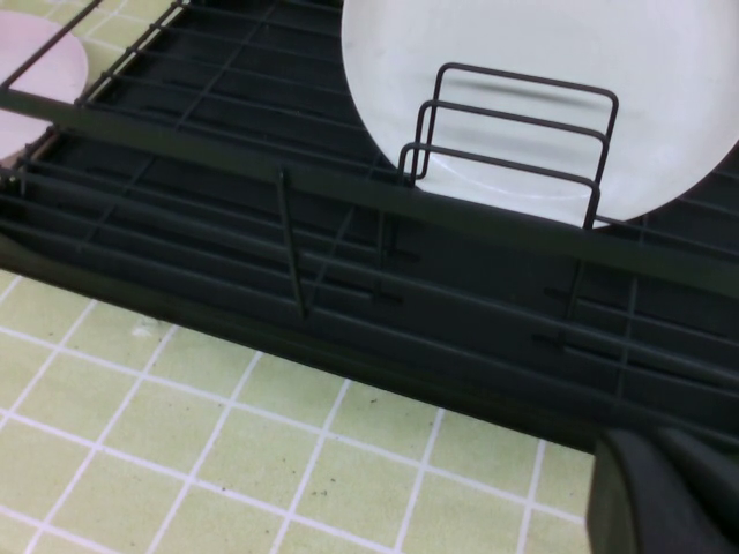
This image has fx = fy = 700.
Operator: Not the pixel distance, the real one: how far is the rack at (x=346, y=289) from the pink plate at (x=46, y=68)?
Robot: 284mm
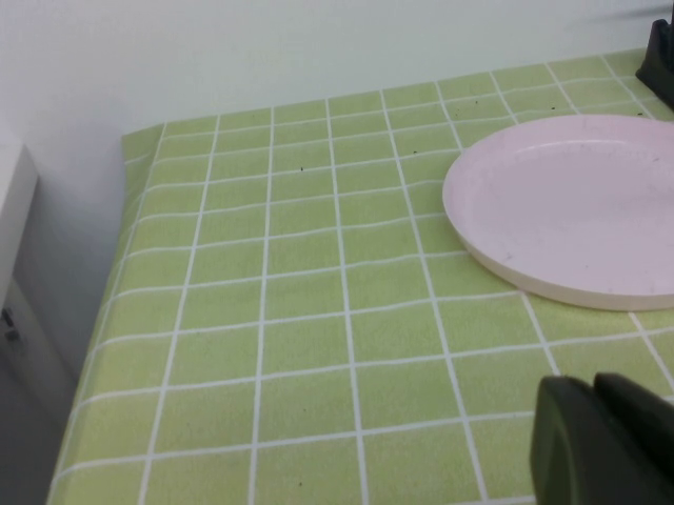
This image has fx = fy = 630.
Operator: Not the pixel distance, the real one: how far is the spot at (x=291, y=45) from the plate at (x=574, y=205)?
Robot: 297mm
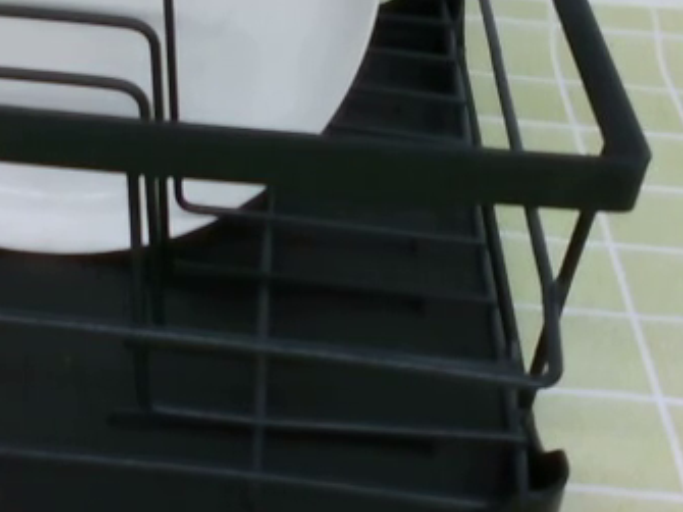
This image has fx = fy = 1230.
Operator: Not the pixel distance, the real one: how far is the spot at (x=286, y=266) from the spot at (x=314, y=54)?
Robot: 69mm
